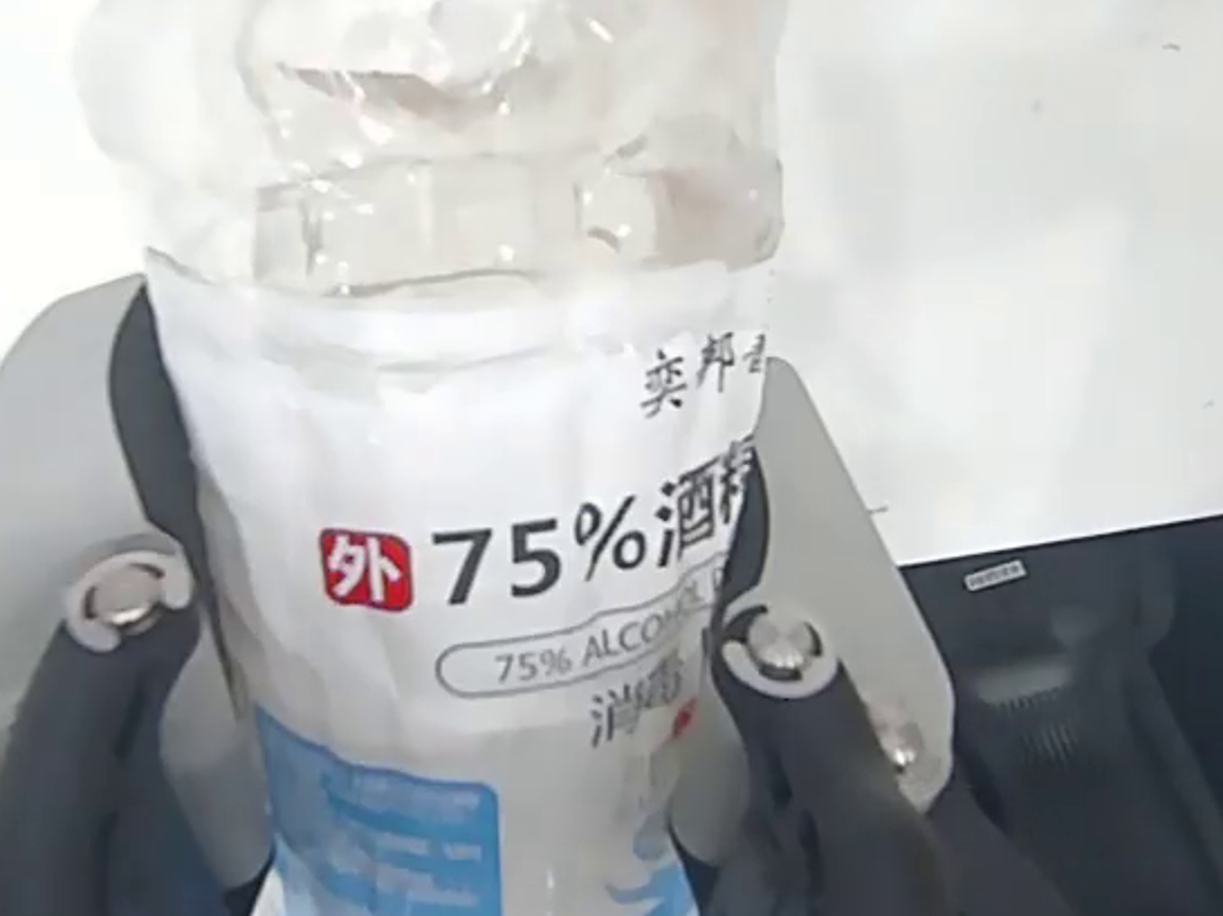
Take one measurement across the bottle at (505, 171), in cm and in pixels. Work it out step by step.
True span ~ 5.5 cm
Endpoints: (124, 171), (777, 171)
Span in pixels = 777 - 124 = 653 px
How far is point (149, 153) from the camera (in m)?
0.086
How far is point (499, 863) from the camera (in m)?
0.105
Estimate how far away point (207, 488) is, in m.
0.100
